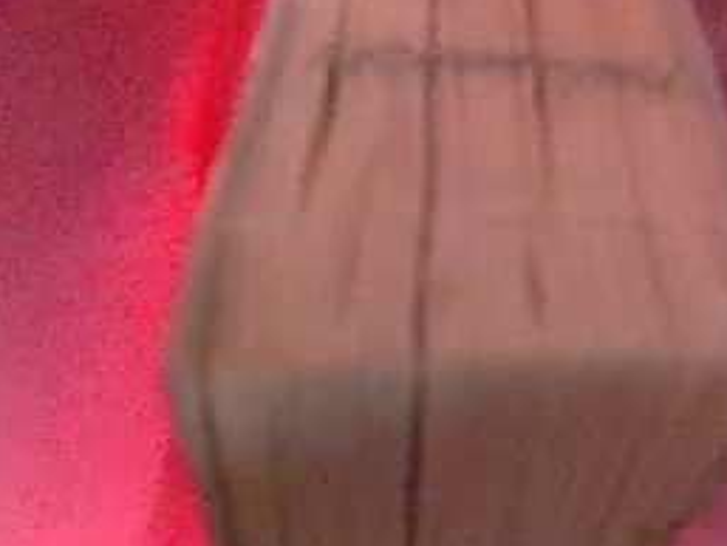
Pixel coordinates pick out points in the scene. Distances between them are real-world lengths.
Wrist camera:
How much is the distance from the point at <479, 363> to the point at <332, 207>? Between the point at <479, 363> and the point at <332, 207>, the distance is 1.0cm.
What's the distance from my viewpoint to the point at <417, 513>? Measured from the camera, the point at <417, 513> is 5.1cm away.
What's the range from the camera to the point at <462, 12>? The camera sees the point at <462, 12> at a depth of 5.9cm.
